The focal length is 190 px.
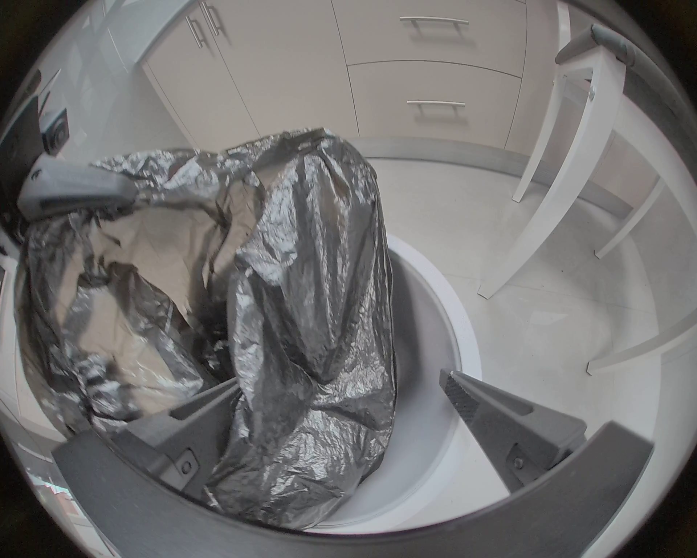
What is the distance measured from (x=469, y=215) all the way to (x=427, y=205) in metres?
0.117

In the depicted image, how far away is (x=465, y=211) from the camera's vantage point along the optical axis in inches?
17.24

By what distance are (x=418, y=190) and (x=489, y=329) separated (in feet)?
1.364

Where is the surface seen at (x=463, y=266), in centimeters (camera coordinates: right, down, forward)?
(24.9, -2.8, 37.0)

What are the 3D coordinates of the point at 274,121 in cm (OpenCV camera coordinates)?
(-25.4, -54.2, 49.9)

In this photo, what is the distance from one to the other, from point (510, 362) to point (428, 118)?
624 mm

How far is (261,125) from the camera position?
518 millimetres

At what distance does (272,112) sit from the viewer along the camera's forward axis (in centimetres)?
47.0

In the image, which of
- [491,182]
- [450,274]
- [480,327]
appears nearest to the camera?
[480,327]

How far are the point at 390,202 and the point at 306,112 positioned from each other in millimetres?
397

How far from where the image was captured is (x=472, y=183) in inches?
19.15

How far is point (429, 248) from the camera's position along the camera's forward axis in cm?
40.5

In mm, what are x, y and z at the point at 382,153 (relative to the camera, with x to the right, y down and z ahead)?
(123, -453, 596)

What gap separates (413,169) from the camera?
55.7 centimetres

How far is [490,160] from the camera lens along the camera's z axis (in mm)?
464

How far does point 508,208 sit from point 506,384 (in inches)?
18.28

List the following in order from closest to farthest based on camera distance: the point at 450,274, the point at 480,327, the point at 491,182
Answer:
the point at 480,327
the point at 450,274
the point at 491,182

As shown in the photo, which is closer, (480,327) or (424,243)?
(480,327)

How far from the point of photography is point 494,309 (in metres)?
0.314

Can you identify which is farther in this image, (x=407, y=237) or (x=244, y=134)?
(x=244, y=134)

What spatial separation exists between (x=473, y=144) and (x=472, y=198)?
17.8 centimetres

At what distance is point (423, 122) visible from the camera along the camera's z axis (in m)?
0.416

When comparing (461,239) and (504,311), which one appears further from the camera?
(461,239)
